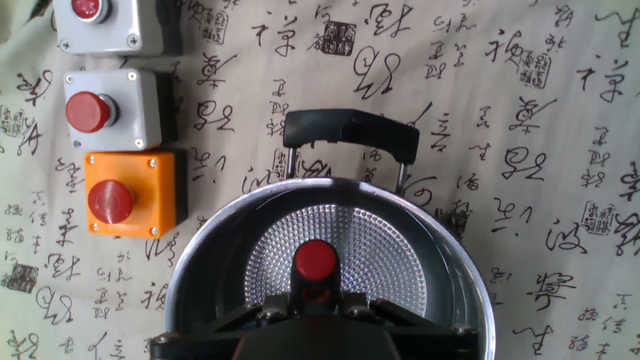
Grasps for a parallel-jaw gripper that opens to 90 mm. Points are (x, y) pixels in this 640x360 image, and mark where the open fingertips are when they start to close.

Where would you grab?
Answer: [[345, 154], [367, 95]]

